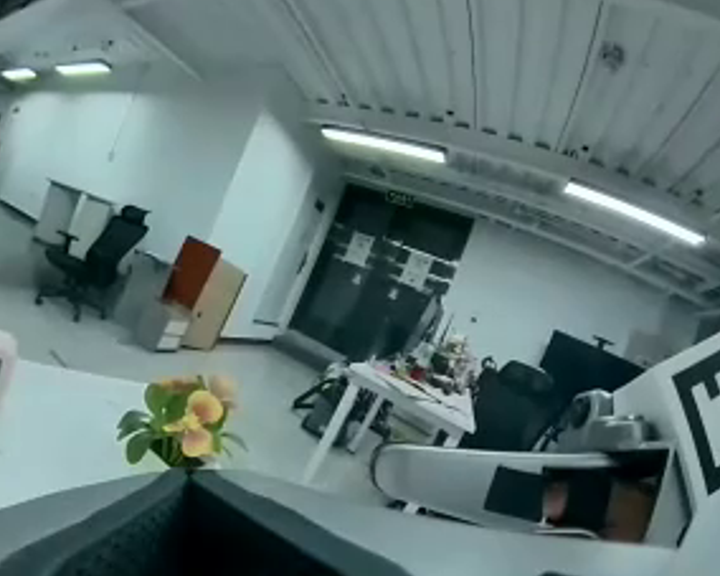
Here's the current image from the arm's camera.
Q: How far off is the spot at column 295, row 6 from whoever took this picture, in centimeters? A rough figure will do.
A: roughly 235 centimeters
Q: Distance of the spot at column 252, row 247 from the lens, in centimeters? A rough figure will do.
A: roughly 385 centimeters
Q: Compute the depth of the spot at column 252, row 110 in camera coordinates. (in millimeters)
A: roughly 3352 millimeters
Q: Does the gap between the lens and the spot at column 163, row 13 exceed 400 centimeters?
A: no
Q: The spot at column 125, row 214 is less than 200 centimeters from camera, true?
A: no
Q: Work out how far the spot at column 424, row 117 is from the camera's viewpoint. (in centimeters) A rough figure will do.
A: roughly 379 centimeters
